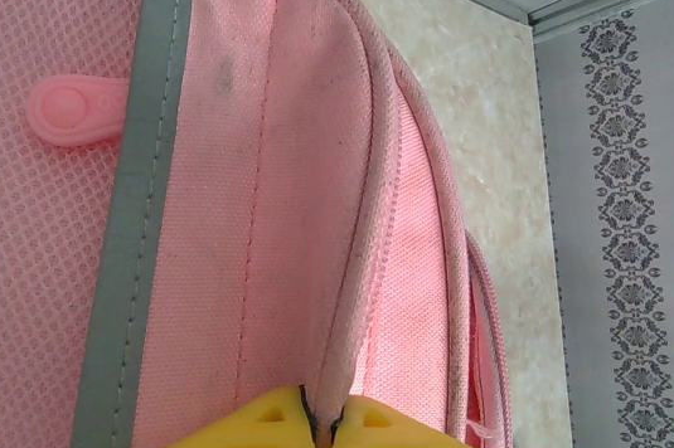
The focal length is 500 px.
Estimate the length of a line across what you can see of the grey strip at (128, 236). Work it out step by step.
Actual size ≈ 1.1 cm
Opposite edges: (106, 233), (157, 240)
Apparent size = √((157 - 106)² + (240 - 233)²) = 51 px
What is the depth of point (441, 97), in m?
0.530
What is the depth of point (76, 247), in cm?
11.1
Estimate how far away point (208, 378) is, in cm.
10.1
